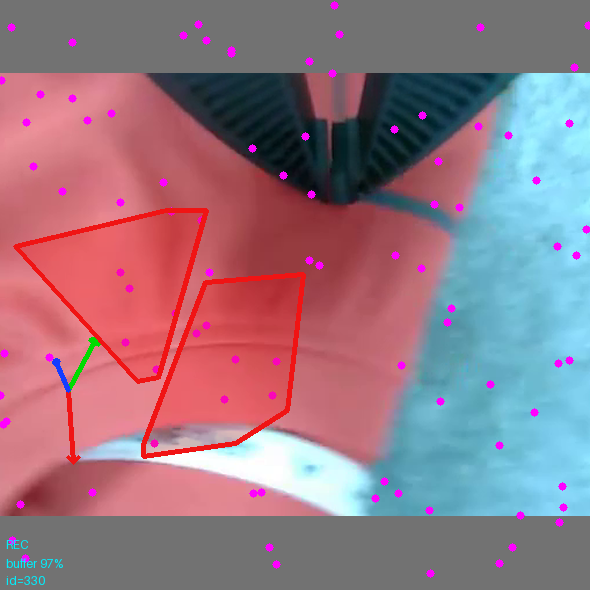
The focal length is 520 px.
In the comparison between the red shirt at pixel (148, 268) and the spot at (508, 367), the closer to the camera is the red shirt at pixel (148, 268).
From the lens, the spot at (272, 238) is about 12.1 centimeters away.
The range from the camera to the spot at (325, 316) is 12.0 centimeters.
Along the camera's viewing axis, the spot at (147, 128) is 11.8 centimeters out.
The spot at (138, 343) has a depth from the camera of 11.1 centimeters.
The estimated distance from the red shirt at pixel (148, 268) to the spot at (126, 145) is 2.8 centimeters.
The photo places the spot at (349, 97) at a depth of 12.9 centimeters.
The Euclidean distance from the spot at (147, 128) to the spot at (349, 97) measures 4.9 centimeters.
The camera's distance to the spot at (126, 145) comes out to 11.6 centimeters.
